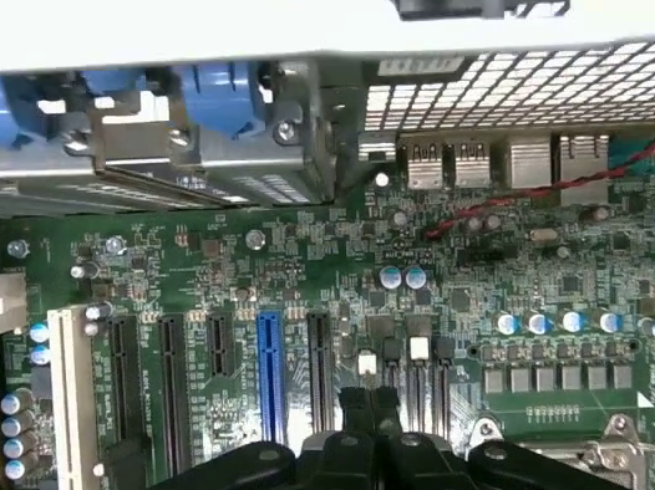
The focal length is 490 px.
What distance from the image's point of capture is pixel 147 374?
0.682ft

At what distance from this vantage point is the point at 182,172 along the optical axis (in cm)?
10.9

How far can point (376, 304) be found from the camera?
0.662 ft

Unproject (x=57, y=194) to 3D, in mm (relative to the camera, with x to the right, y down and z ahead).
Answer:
(-67, -13, 124)

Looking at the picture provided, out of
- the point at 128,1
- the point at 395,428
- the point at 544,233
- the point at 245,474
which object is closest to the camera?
the point at 128,1

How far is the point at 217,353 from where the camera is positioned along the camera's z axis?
0.20 m

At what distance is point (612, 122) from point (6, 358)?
25.4cm

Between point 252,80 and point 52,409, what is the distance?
0.19 meters

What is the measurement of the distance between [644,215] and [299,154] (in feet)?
0.56

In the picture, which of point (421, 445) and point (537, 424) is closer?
point (421, 445)

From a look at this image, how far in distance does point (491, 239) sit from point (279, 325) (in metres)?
0.09

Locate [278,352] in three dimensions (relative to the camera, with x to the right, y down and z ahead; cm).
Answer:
(-1.9, 4.3, 19.6)

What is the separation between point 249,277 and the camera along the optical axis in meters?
0.20

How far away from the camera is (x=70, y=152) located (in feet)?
0.31

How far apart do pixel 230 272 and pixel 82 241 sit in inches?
2.53

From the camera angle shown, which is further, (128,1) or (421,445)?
(421,445)

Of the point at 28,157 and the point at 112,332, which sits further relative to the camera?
the point at 112,332

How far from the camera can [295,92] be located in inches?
3.67

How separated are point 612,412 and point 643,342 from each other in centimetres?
3.2

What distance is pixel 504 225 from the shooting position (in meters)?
0.20

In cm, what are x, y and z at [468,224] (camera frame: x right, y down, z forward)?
(5.5, -0.8, 18.9)

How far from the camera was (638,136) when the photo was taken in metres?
0.18

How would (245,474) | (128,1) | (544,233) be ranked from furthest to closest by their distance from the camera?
(544,233) → (245,474) → (128,1)
